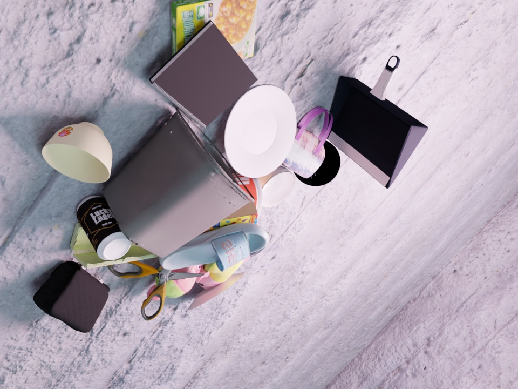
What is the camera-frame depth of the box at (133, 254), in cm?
107.2
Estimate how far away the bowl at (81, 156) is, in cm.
85.7
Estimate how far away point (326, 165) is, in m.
1.267
